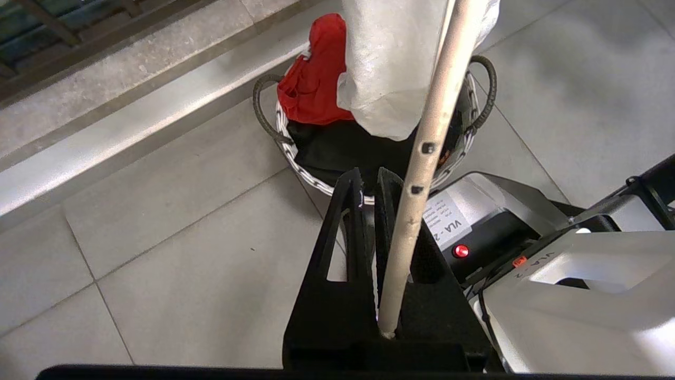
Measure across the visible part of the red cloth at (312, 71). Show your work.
Actual size ~ 16.2 cm
Endpoints: (309, 35), (317, 124)
Size in pixels = sqrt((317 - 309)**2 + (124 - 35)**2) = 89 px
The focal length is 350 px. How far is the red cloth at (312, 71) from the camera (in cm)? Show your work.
Distance = focal length * actual size / size in pixels = 350 * 16.2 / 89 = 63.7 cm
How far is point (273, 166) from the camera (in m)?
0.961
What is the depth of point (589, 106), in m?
1.004
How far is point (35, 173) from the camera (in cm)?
81.2
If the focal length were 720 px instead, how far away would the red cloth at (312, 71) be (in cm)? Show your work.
Distance = focal length * actual size / size in pixels = 720 * 16.2 / 89 = 131.1 cm
